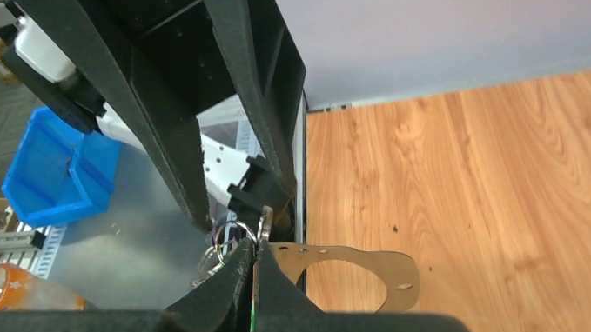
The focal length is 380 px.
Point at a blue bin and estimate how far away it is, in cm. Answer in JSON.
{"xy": [57, 185], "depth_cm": 77.1}
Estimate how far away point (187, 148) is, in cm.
16.3
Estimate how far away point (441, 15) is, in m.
0.599
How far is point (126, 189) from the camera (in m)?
0.732
